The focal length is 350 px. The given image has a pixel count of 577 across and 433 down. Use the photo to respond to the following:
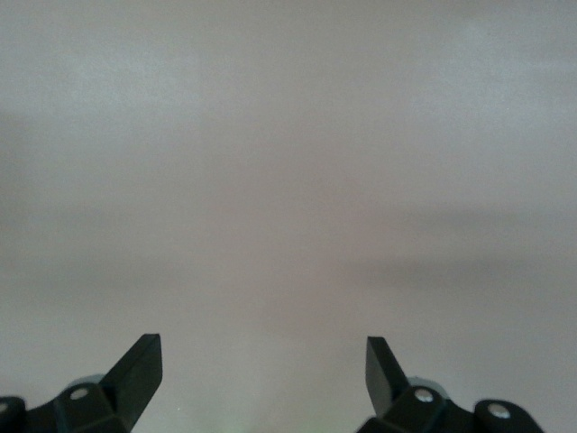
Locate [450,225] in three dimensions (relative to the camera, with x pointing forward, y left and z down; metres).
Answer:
(0.500, -0.230, 0.010)

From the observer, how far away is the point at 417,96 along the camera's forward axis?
46.8 cm

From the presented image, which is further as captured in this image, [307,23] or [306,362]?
[306,362]

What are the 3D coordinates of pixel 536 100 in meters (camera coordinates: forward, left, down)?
(0.463, -0.330, -0.157)

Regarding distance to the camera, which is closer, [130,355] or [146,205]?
[130,355]

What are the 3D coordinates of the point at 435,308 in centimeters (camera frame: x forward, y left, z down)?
(52.6, -22.0, 13.6)

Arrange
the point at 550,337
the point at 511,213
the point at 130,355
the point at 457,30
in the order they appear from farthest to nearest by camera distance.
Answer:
the point at 550,337
the point at 511,213
the point at 457,30
the point at 130,355

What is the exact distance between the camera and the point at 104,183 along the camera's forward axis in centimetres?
50.7

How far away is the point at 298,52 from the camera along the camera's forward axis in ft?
1.514

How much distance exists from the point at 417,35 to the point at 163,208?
422 millimetres

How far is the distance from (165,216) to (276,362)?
286 millimetres

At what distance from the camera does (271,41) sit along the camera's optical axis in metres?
0.460

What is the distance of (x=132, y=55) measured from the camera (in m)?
0.469

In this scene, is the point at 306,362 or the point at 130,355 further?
the point at 306,362

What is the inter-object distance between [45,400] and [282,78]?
25.64 inches

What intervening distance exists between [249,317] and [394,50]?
434 mm

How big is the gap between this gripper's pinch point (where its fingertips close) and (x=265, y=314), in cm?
38.5

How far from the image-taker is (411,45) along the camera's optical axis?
455 mm

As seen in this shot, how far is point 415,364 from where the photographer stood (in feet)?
1.788

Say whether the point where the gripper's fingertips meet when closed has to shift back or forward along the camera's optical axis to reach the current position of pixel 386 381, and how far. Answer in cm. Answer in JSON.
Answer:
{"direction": "back", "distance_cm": 4.7}

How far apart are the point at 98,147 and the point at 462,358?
2.074 feet

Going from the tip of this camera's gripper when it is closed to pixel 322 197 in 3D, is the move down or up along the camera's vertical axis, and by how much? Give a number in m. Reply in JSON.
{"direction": "up", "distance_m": 0.089}

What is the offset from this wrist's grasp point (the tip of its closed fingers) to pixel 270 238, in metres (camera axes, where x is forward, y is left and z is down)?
(0.350, 0.018, -0.029)

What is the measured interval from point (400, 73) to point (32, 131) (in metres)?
0.521

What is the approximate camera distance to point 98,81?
477mm

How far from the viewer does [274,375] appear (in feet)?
1.841

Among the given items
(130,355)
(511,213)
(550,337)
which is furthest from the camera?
(550,337)
